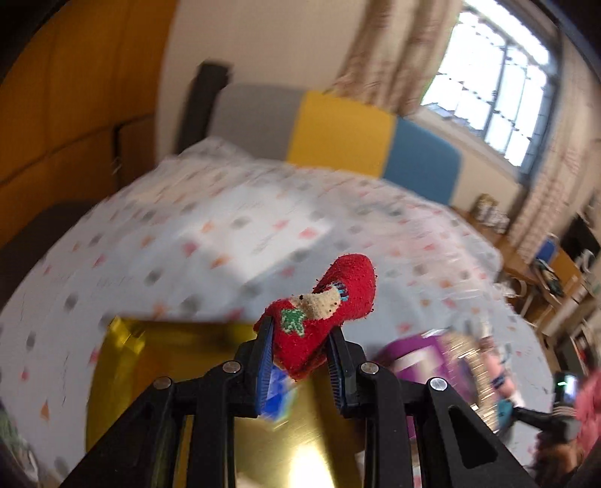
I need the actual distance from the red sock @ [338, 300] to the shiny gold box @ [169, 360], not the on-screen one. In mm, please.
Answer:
249
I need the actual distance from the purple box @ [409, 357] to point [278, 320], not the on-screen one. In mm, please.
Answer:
141
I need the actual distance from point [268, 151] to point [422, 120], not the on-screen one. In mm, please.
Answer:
849
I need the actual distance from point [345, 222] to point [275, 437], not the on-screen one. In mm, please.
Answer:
561
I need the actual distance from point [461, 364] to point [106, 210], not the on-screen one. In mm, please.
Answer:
806
